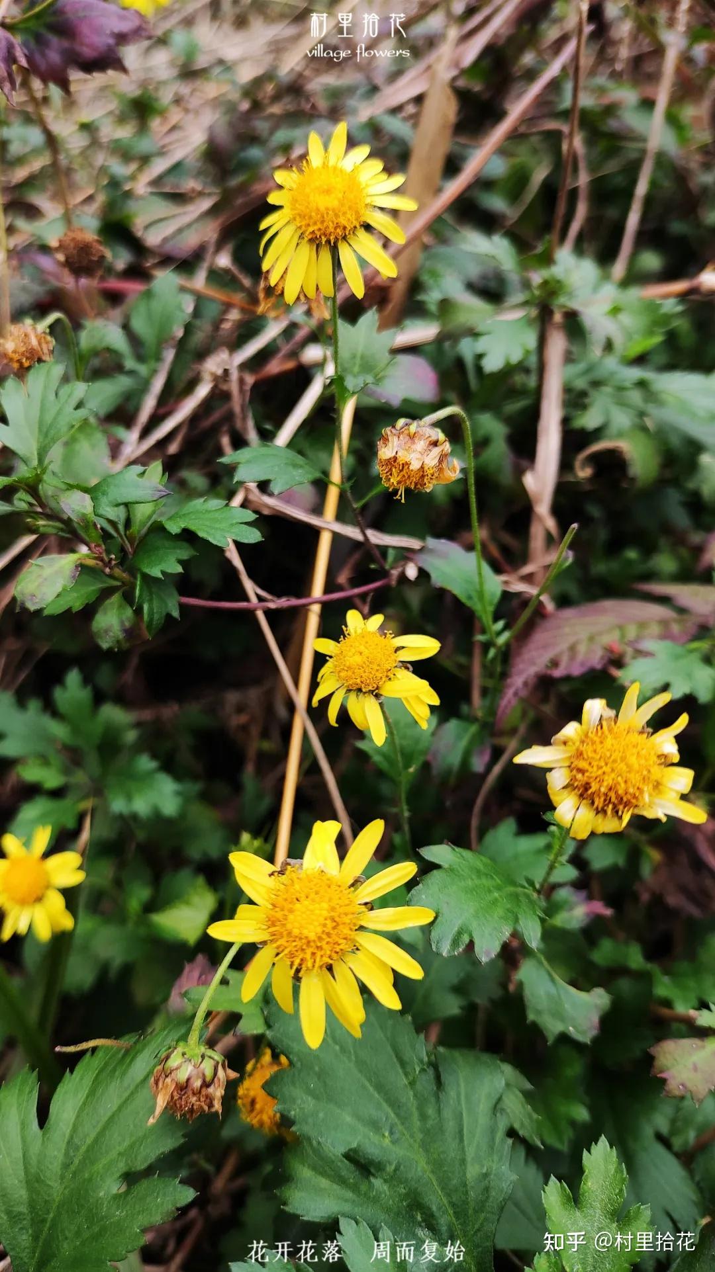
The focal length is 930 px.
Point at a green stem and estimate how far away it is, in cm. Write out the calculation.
Location: (473, 508)
Edges: (453, 406), (494, 643)
Apparent size = √((494 − 453)² + (643 − 406)²) = 241 px
Physical size ≈ 4.0 cm
Depth = focal length × physical size / apparent size = 930 × 4.0 / 241 = 15.4 cm
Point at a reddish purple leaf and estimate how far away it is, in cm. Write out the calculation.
Location: (588, 641)
Edges: (509, 672), (692, 616)
Apparent size = √((692 − 509)² + (672 − 616)²) = 191 px
Physical size ≈ 4.0 cm
Depth = focal length × physical size / apparent size = 930 × 4.0 / 191 = 19.5 cm
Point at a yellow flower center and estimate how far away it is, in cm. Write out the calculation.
Location: (312, 919)
Edges: (299, 868), (322, 966)
Apparent size = √((322 − 299)² + (966 − 868)²) = 101 px
Physical size ≈ 1.6 cm
Depth = focal length × physical size / apparent size = 930 × 1.6 / 101 = 14.7 cm
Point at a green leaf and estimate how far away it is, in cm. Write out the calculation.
Location: (475, 903)
Edges: (420, 851), (537, 940)
Apparent size = √((537 − 420)² + (940 − 851)²) = 147 px
Physical size ≈ 2.3 cm
Depth = focal length × physical size / apparent size = 930 × 2.3 / 147 = 14.6 cm
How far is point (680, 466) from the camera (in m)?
0.231
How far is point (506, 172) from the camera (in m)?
0.271
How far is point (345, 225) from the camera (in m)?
0.164
